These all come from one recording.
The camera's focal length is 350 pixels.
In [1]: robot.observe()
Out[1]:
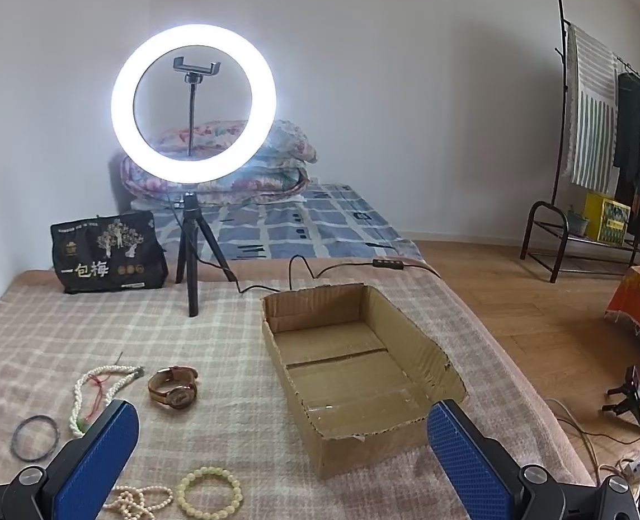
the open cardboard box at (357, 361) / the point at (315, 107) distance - 1.508 m
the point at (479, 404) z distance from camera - 0.369 m
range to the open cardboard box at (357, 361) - 0.437 m
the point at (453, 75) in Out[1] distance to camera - 1.612 m
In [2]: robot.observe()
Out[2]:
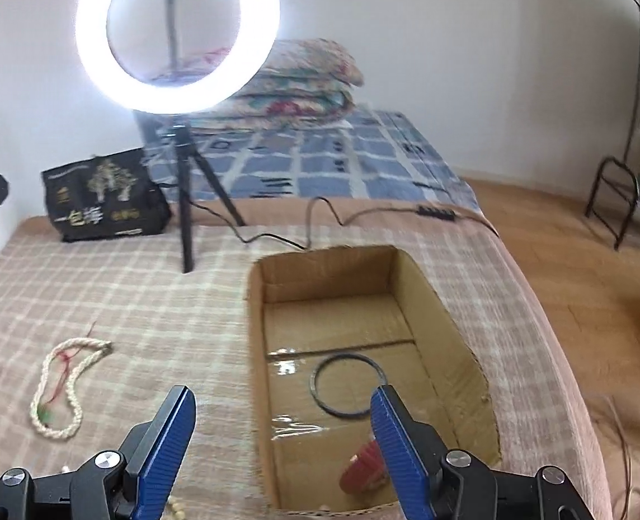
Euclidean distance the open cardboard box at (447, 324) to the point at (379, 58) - 1.473 m
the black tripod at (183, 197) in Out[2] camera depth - 0.440 m
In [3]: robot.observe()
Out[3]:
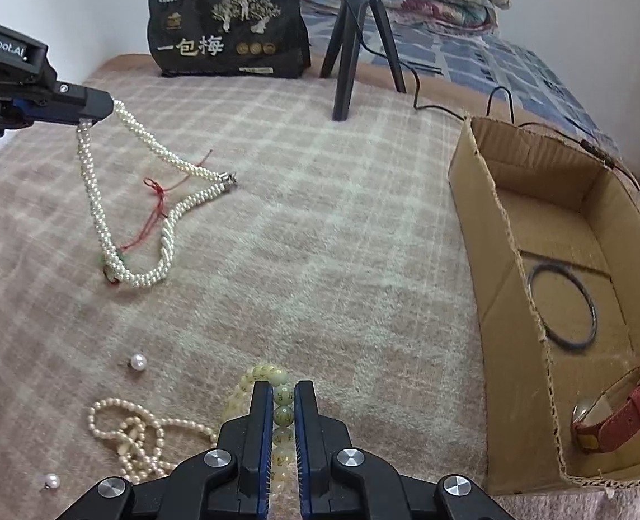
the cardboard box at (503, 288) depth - 0.160 m
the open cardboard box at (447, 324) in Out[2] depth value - 0.293 m
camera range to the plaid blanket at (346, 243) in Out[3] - 0.229 m
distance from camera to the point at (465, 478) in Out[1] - 0.074 m
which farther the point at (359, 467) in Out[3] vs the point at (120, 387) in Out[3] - the point at (120, 387) in Out[3]
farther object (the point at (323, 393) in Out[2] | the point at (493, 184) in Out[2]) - the point at (493, 184) in Out[2]
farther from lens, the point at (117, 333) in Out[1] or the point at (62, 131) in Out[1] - the point at (62, 131) in Out[1]
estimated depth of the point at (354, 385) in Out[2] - 0.301 m
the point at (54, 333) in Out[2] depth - 0.339 m
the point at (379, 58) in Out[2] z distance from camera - 1.375 m
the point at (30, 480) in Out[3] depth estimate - 0.110 m
